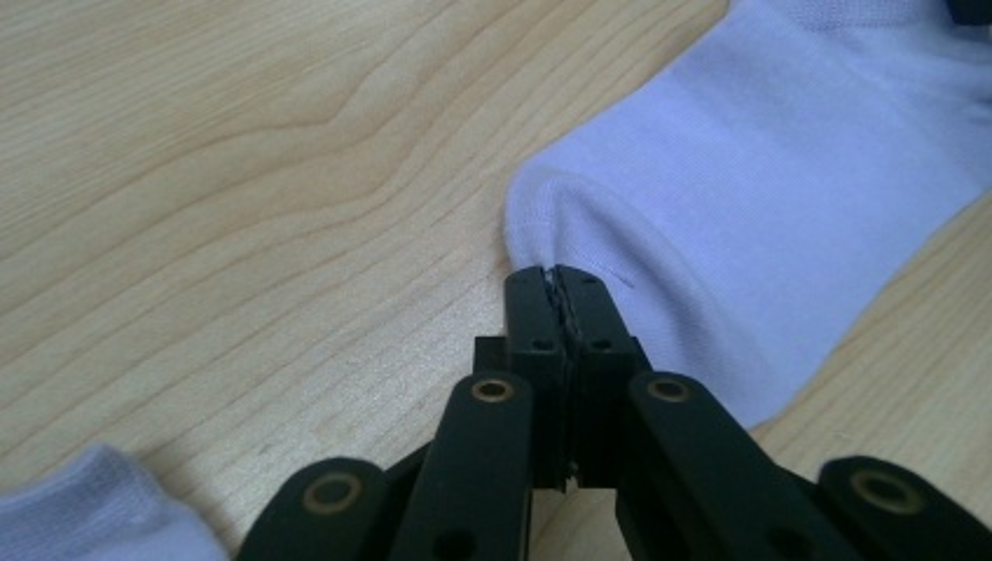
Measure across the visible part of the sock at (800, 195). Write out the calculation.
True size ≈ 7.4 cm
Edges: (667, 70), (889, 278)
Size in pixels = √((889 - 667)² + (278 - 70)²) = 304 px
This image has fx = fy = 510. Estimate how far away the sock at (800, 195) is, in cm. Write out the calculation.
Distance = focal length × true size / size in pixels = 510 × 7.4 / 304 = 12.4 cm
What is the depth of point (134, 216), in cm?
11.5
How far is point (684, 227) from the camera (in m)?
0.107
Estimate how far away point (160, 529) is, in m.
0.092
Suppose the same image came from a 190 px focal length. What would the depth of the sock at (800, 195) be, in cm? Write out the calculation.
Distance = focal length × true size / size in pixels = 190 × 7.4 / 304 = 4.6 cm
